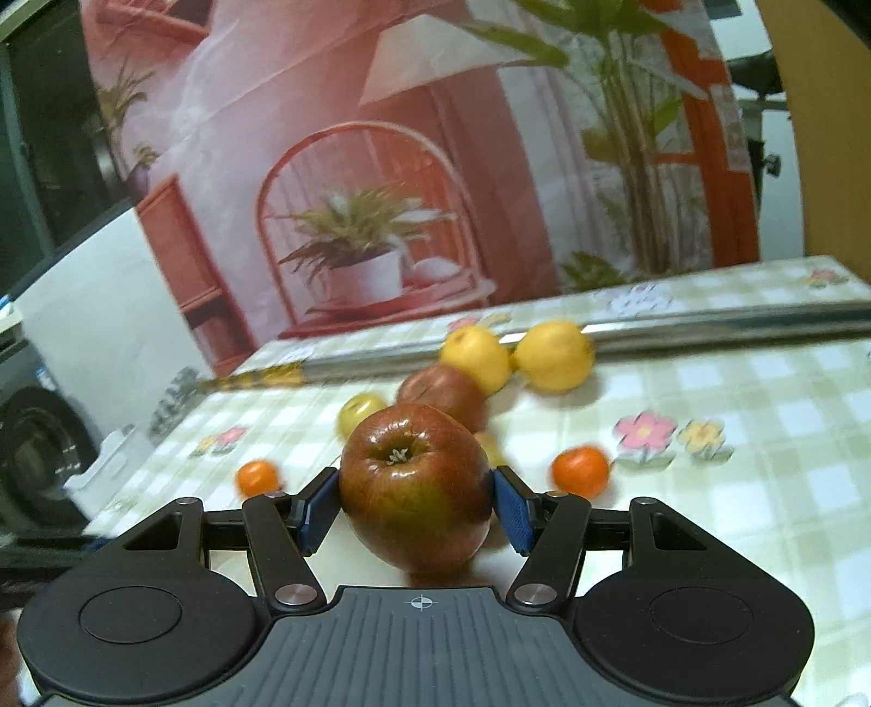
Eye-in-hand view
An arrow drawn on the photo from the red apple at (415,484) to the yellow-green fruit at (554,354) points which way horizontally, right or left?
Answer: right
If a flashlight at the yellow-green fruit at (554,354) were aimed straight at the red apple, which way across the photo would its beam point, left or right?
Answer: left
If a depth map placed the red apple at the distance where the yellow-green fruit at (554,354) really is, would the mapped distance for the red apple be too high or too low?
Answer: too high
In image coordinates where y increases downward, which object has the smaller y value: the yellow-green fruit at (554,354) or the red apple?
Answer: the yellow-green fruit
